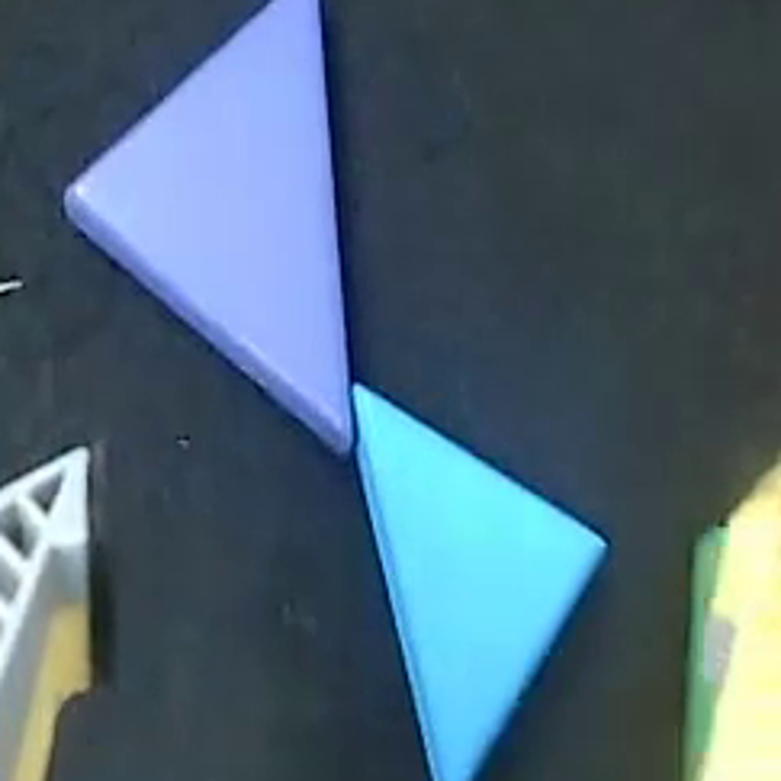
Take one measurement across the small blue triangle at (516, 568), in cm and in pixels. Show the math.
Real span ≈ 2.6 cm
Opposite edges: (391, 598), (607, 547)
Span in pixels = sqrt((607 - 391)^2 + (598 - 547)^2) = 222 px
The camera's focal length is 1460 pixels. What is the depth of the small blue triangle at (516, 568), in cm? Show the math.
Distance = focal length * real span / span in pixels = 1460 * 2.6 / 222 = 17.1 cm
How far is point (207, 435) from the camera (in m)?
0.184
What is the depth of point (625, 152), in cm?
20.1
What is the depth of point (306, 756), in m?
0.170
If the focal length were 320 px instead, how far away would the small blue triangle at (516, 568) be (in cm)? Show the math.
Distance = focal length * real span / span in pixels = 320 * 2.6 / 222 = 3.7 cm
